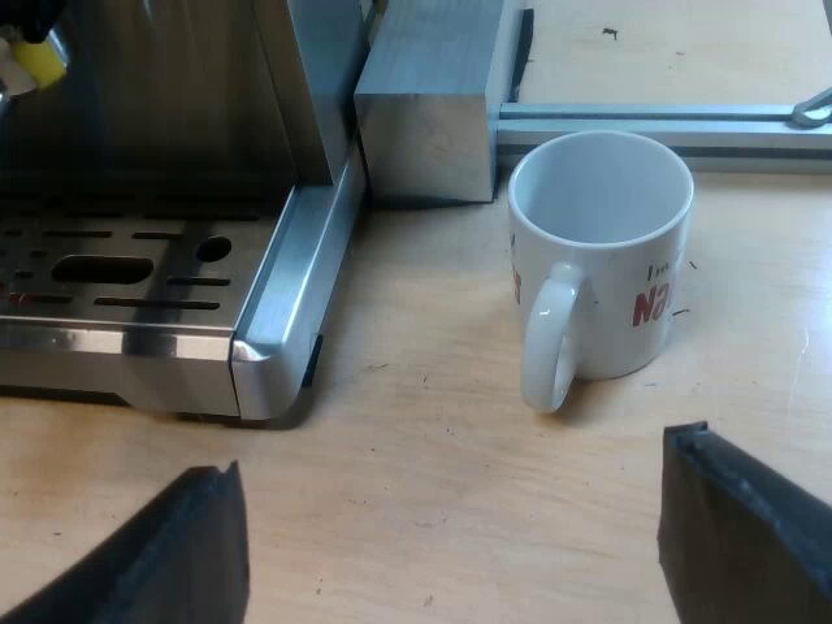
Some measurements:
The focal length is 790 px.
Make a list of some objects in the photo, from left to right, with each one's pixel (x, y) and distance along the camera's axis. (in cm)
- silver espresso machine: [180, 208]; 44.2 cm
- rectangular metal block: [434, 82]; 45.2 cm
- white mug: [598, 219]; 41.2 cm
- aluminum rail: [758, 138]; 46.8 cm

